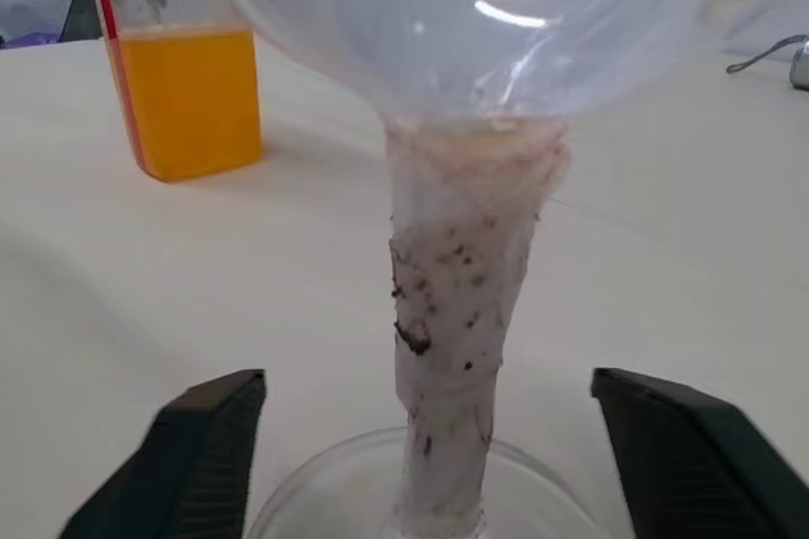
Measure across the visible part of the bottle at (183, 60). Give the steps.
Real span ≈ 6.4 cm
Edges: (115, 77), (252, 45)
Apparent span = √((252 - 115)² + (77 - 45)²) = 141 px
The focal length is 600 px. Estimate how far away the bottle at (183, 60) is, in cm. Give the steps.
Depth = focal length · real span / apparent span = 600 · 6.4 / 141 = 27.2 cm
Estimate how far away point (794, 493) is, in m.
0.063
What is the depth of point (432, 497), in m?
0.098
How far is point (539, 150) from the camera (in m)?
0.059
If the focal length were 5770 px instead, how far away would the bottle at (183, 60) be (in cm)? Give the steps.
Depth = focal length · real span / apparent span = 5770 · 6.4 / 141 = 261.9 cm
